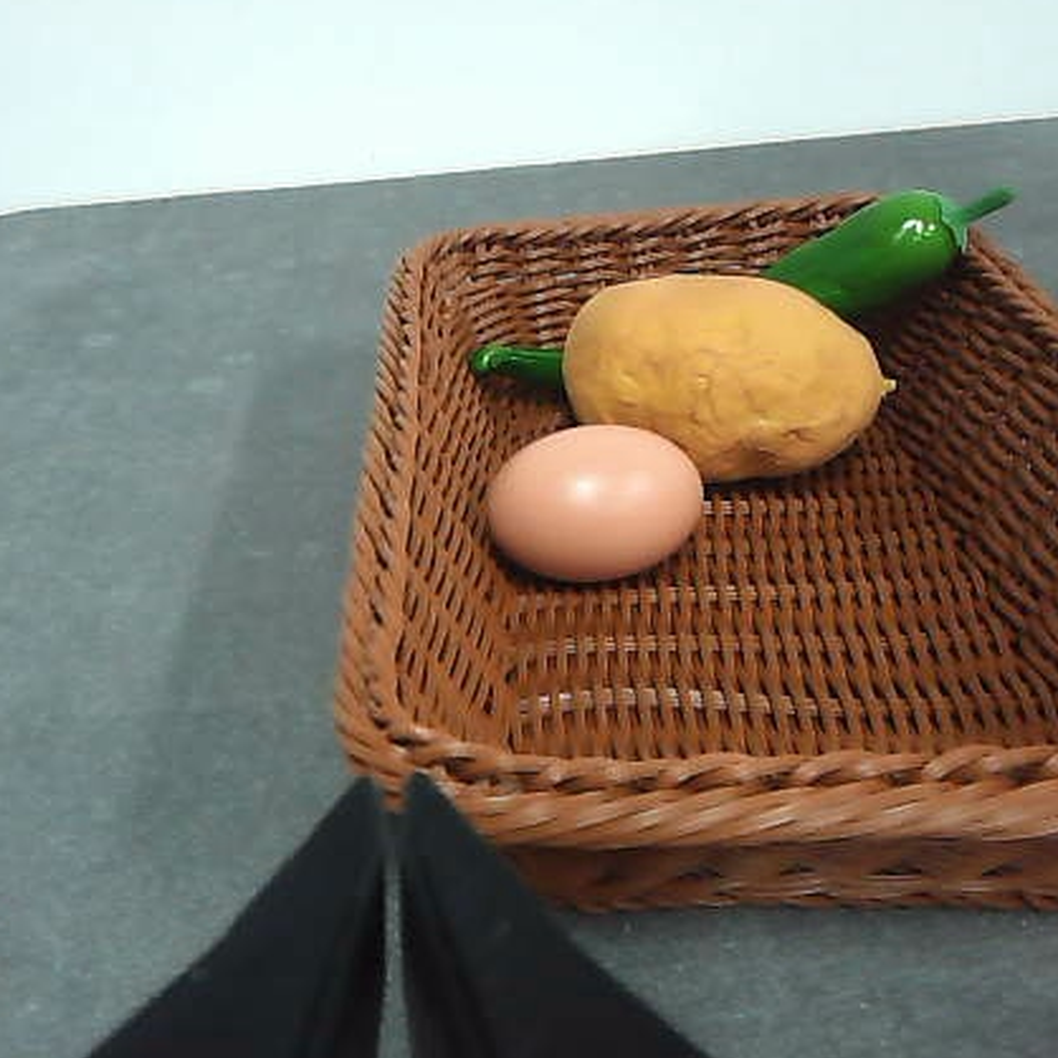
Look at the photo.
- Set the gripper width for the pale pink egg: how wide is it, in meters?
- About 0.058 metres
- Depth estimate for the green pepper, please. In meters, please.
- About 0.368 metres
- What depth would a depth sensor at the camera report for the orange-brown lumpy vegetable, in meters?
- About 0.326 metres
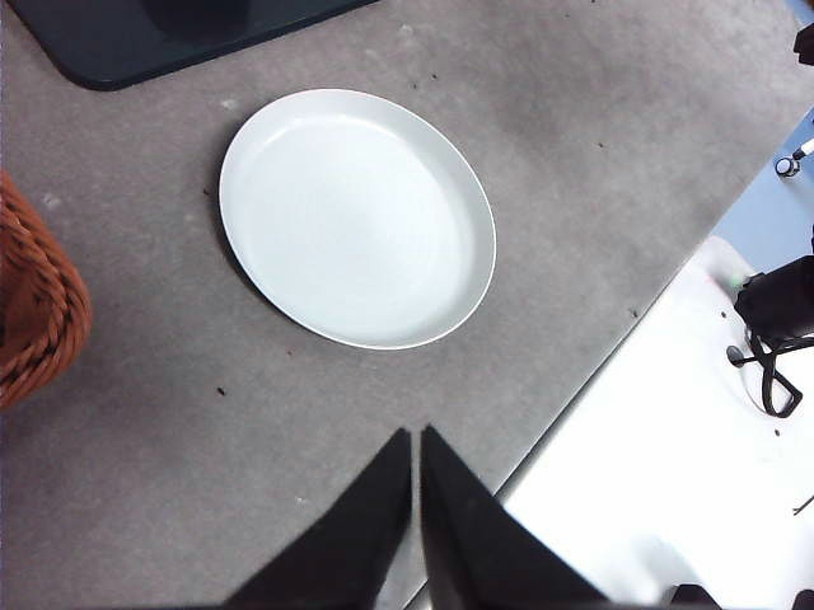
- Set the gripper width for the plate: how wide is it, in meters?
- About 0.188 metres
- Depth estimate for the tray, please. In meters, please.
- About 0.354 metres
- What depth would a depth sensor at the camera report for the plate, in meters?
- About 0.386 metres
